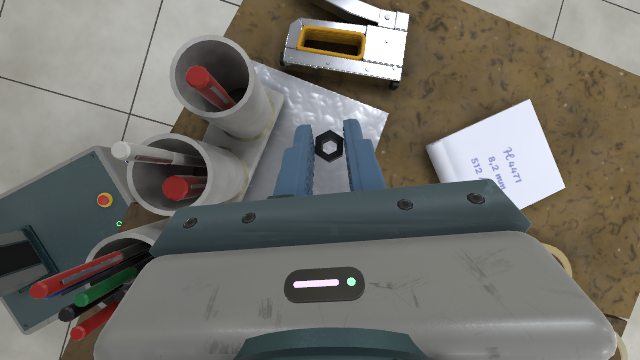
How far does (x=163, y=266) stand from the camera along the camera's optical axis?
64 mm

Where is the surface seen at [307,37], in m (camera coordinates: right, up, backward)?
(-0.016, 0.185, -0.296)

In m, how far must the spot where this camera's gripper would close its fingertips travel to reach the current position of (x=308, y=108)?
0.15

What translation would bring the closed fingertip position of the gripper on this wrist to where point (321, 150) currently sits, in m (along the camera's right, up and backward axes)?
(-0.005, -0.012, 0.005)

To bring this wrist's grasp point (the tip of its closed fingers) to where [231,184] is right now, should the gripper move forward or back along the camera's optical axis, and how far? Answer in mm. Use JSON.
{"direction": "forward", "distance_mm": 70}

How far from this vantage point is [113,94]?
989mm

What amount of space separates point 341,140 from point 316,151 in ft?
0.06

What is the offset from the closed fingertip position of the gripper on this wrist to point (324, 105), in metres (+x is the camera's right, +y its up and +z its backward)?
(0.000, 0.066, -0.139)

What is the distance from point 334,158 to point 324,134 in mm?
18

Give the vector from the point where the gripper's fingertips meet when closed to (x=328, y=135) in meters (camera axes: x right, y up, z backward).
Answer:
(0.000, -0.002, 0.006)

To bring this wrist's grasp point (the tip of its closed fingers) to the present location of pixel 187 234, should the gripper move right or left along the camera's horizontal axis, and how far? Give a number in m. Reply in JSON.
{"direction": "left", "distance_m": 0.049}

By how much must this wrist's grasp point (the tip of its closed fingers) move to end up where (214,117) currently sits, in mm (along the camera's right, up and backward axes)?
(-89, 17, -19)

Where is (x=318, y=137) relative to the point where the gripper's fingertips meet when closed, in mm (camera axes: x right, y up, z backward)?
(-7, -3, 5)

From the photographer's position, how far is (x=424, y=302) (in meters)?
0.05

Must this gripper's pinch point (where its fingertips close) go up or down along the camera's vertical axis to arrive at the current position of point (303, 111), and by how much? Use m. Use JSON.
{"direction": "up", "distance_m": 0.058}

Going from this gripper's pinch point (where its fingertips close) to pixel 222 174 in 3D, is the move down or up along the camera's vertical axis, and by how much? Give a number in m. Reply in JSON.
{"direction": "down", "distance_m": 0.027}

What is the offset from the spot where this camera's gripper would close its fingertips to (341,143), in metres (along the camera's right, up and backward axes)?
(0.009, -0.007, 0.006)

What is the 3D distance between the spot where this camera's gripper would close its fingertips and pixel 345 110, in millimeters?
156

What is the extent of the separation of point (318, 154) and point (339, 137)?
18 millimetres

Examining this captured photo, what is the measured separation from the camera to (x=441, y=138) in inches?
12.36
